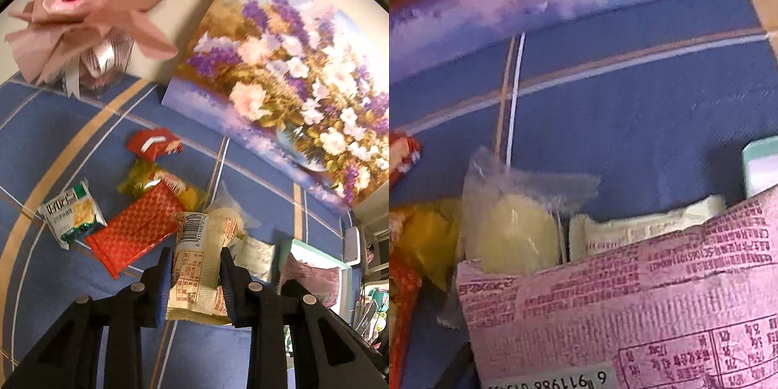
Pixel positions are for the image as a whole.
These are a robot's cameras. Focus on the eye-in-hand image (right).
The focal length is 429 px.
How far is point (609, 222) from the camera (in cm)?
24.8
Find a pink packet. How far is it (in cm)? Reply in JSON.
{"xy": [640, 293], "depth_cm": 9.0}
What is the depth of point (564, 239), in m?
0.235
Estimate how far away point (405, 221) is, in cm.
24.4
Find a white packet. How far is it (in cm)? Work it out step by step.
Pixel: (647, 219)
Edge pixels: (568, 240), (720, 196)
Size in the image = sqrt((720 - 568)^2 + (240 - 196)^2) = 158 px
Real size ≈ 8.6 cm
Distance from the camera = focal length * real size / size in the image = 429 * 8.6 / 158 = 23.4 cm
